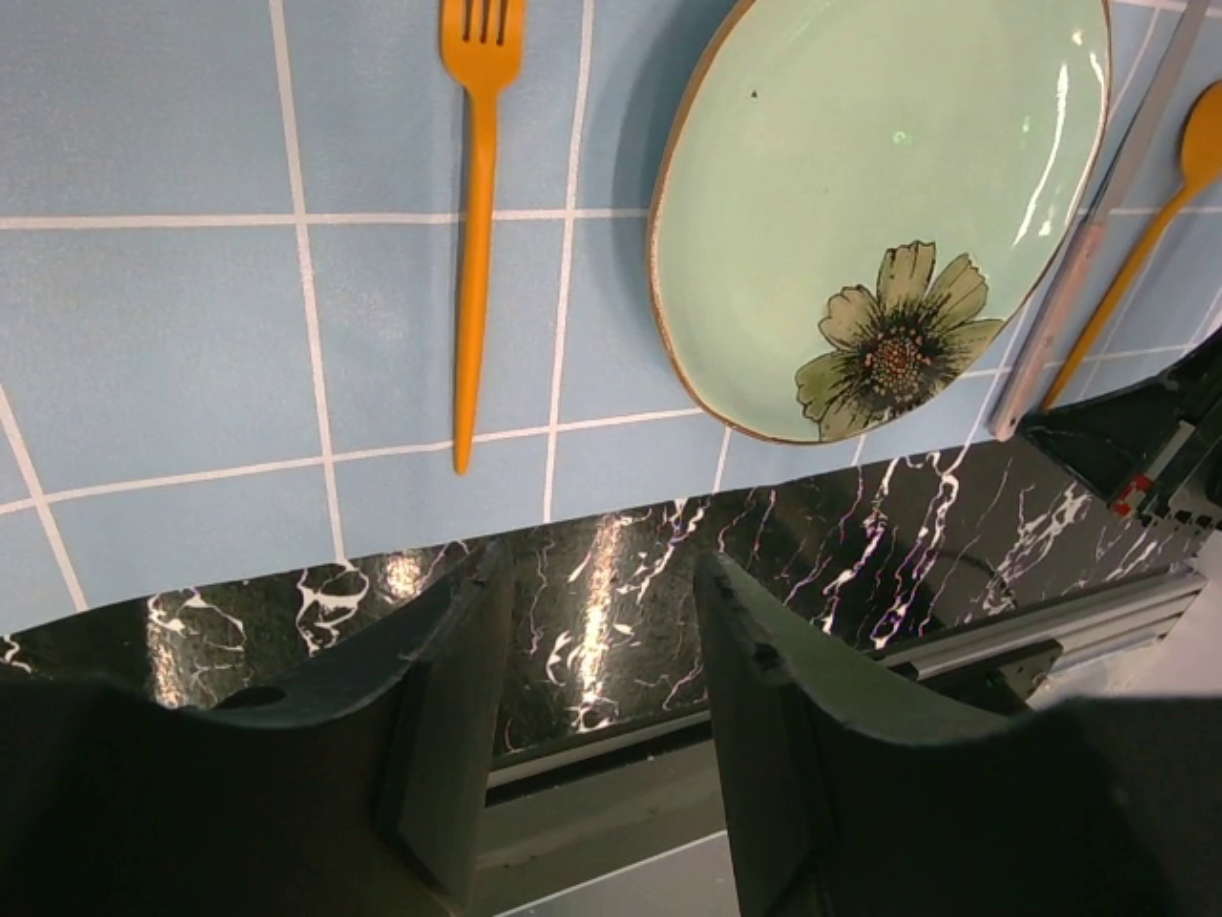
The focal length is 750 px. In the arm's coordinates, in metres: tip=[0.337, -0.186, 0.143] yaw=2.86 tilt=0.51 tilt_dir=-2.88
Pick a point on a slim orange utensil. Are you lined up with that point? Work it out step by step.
Slim orange utensil: pixel (482, 29)
Spot straight below the gripper: (439, 320)
Offset right in the picture ≈ 0.020 m
Offset up in the picture ≈ 0.084 m
Picture right, in the arm's axes = (cos(yaw), sin(yaw)) = (cos(2.86), sin(2.86)) = (-0.961, 0.278)
Picture up, in the arm's axes = (-sin(yaw), cos(yaw)) = (-0.278, -0.961)
Move = offset right × picture right + offset up × picture up = 0.020 × (-0.961, 0.278) + 0.084 × (-0.278, -0.961) = (-0.043, -0.075) m
New position = tip + move = (0.337, -0.186) + (-0.043, -0.075) = (0.294, -0.261) m
Distance to move = √((-0.043)² + (-0.075)²) = 0.086 m
Lined up (within 0.02 m)? 0.086 ≥ 0.02, so no
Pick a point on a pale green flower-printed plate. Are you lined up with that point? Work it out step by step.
Pale green flower-printed plate: pixel (875, 167)
Spot straight below the gripper: (439, 320)
Offset right in the picture ≈ 0.163 m
Offset up in the picture ≈ 0.037 m
Picture right, in the arm's axes = (cos(yaw), sin(yaw)) = (cos(2.86), sin(2.86)) = (-0.961, 0.278)
Picture up, in the arm's axes = (-sin(yaw), cos(yaw)) = (-0.278, -0.961)
Move = offset right × picture right + offset up × picture up = 0.163 × (-0.961, 0.278) + 0.037 × (-0.278, -0.961) = (-0.167, 0.010) m
New position = tip + move = (0.337, -0.186) + (-0.167, 0.010) = (0.170, -0.176) m
Distance to move = √((-0.167)² + 0.010²) = 0.167 m
Lined up (within 0.02 m)? 0.167 ≥ 0.02, so no
